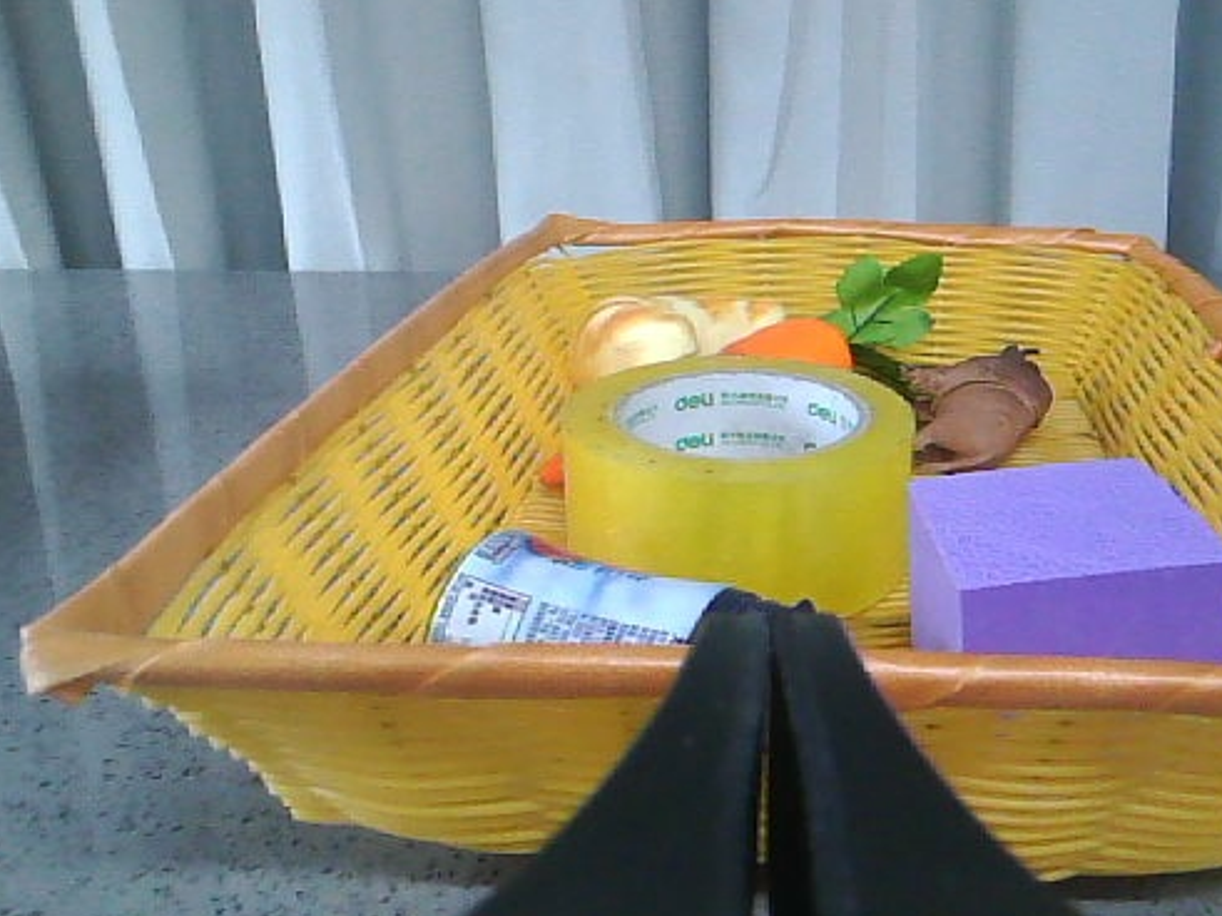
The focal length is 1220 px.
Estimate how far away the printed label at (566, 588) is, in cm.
27.5
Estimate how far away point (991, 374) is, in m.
0.465
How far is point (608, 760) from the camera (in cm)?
24.1
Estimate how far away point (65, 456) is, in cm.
49.0
